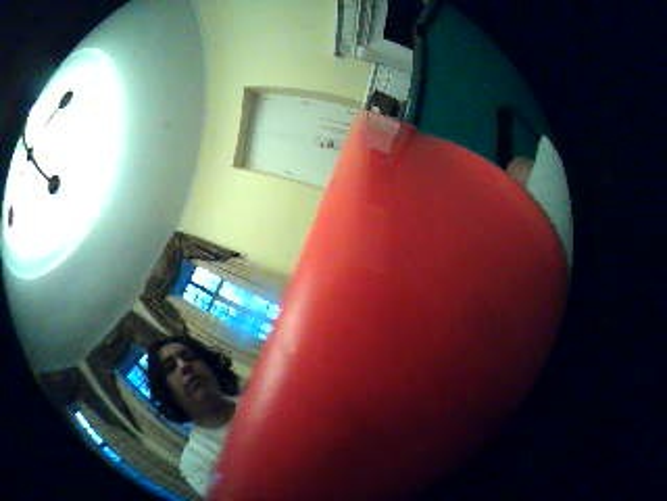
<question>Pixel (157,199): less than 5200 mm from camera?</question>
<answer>Yes</answer>
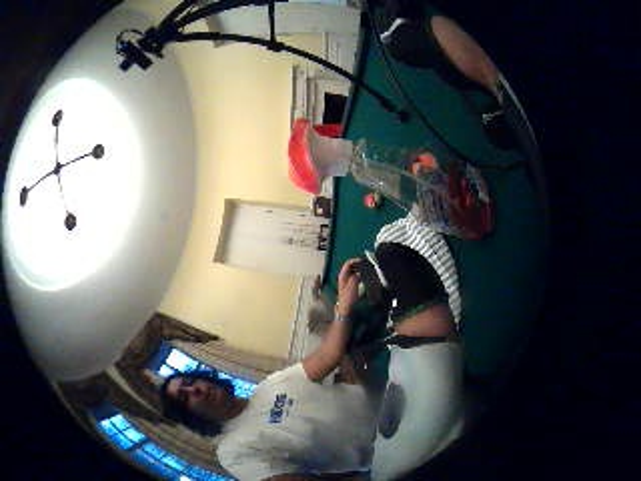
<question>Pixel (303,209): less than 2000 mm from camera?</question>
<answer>No</answer>
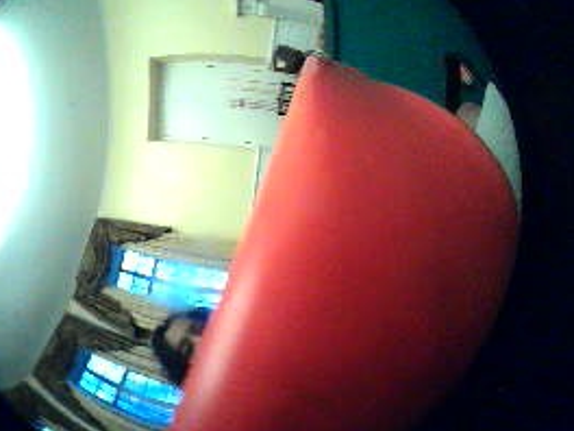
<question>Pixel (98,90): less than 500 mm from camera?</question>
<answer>No</answer>
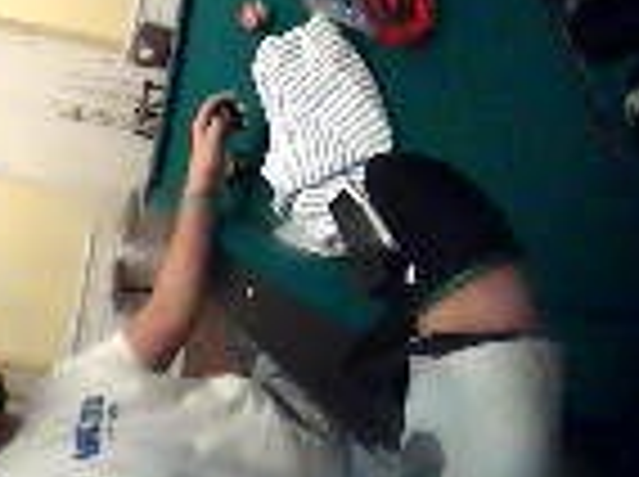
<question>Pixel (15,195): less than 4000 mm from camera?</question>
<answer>Yes</answer>
